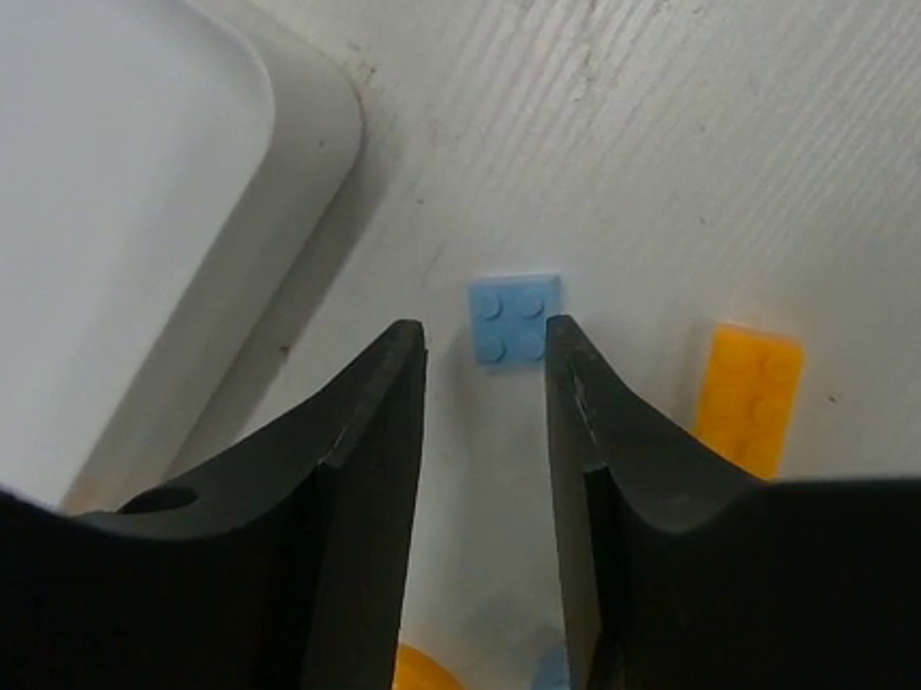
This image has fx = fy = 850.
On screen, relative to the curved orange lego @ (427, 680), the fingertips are higher.
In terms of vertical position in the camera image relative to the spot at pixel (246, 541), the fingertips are further up.
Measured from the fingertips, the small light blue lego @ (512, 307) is 1.9 cm away.
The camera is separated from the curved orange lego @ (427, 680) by 17.1 cm.
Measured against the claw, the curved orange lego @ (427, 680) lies left.
